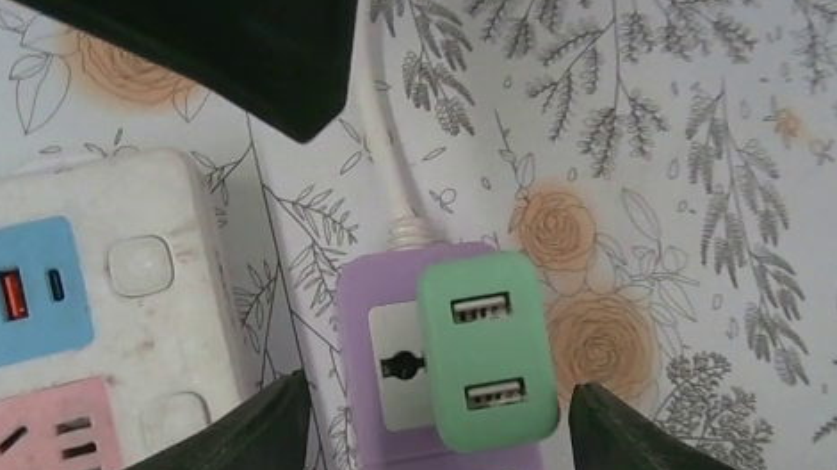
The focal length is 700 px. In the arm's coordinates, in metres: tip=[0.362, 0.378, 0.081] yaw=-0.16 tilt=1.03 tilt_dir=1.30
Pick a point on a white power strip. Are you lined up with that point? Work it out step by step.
White power strip: at (61, 303)
Going straight down, the gripper lands at: (438, 395)
Gap right in the image ~ -0.090 m
Gap up in the image ~ 0.023 m
Image right, in the arm's axes = (cos(yaw), sin(yaw)) = (cos(-0.16), sin(-0.16)) = (0.987, -0.159)
Image up, in the arm's axes = (-sin(yaw), cos(yaw)) = (0.159, 0.987)
Move = gap right * image right + gap up * image up = -0.090 * (0.987, -0.159) + 0.023 * (0.159, 0.987) = (-0.085, 0.037) m
Goal = tip + move = (0.362, 0.378) + (-0.085, 0.037) = (0.277, 0.415) m
Distance to move = sqrt((-0.085)**2 + 0.037**2) = 0.093 m
Lined up (within 0.02 m)? 0.093 >= 0.02, so no
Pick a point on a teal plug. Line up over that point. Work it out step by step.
Teal plug: at (488, 360)
Going straight down, the gripper lands at: (438, 395)
Gap right in the image ~ 0.009 m
Gap up in the image ~ 0.007 m
Image right, in the arm's axes = (cos(yaw), sin(yaw)) = (cos(-0.16), sin(-0.16)) = (0.987, -0.159)
Image up, in the arm's axes = (-sin(yaw), cos(yaw)) = (0.159, 0.987)
Move = gap right * image right + gap up * image up = 0.009 * (0.987, -0.159) + 0.007 * (0.159, 0.987) = (0.010, 0.005) m
Goal = tip + move = (0.362, 0.378) + (0.010, 0.005) = (0.372, 0.383) m
Distance to move = sqrt(0.010**2 + 0.005**2) = 0.011 m
Lined up before moving (within 0.02 m)? 0.011 < 0.02, so yes
